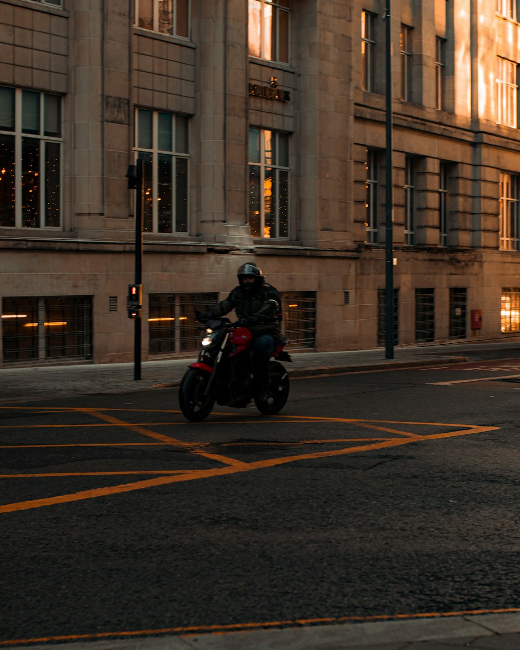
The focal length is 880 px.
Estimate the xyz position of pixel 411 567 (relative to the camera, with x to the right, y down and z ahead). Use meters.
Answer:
(0.83, 1.32, 4.83)

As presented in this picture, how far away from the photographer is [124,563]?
191 inches

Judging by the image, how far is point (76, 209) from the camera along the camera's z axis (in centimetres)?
2033

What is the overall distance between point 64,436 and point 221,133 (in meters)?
14.9

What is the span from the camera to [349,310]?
26844 mm

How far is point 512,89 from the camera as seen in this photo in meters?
36.2

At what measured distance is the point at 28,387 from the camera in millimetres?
15094

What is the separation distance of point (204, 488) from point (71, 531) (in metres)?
1.42

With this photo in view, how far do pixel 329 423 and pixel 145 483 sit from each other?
3800 mm

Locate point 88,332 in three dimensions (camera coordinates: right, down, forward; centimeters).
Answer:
(-392, 16, 2022)

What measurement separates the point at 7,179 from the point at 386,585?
1673 centimetres

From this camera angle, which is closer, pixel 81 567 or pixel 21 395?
pixel 81 567

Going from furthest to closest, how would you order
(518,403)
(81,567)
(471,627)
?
(518,403)
(81,567)
(471,627)

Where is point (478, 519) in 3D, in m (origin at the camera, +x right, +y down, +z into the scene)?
(1.45, 1.29, 5.86)

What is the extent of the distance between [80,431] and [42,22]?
43.2ft

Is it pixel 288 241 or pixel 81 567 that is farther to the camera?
pixel 288 241

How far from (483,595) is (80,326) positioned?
658 inches

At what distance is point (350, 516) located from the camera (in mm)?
5895

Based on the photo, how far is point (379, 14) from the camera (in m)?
28.8

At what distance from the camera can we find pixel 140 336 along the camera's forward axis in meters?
16.3

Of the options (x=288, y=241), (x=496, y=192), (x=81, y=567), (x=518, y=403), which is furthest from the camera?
(x=496, y=192)

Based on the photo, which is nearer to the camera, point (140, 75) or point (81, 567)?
point (81, 567)

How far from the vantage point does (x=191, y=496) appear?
6.42m
